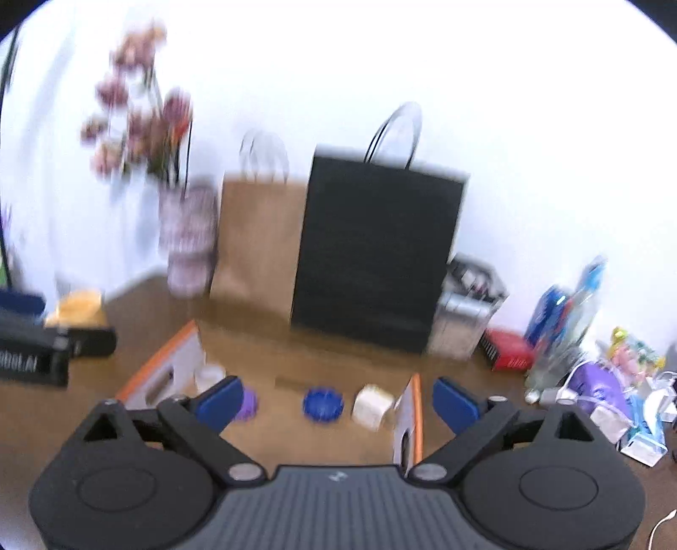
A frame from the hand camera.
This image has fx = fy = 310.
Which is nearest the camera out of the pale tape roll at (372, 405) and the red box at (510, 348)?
The pale tape roll.
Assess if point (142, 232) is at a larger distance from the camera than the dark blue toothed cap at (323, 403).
Yes.
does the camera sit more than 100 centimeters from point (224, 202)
No.
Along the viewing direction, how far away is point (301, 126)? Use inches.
21.4 inches.
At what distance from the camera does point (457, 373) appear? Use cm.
53.5 centimeters.
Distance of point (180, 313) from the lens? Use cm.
58.5 centimeters.
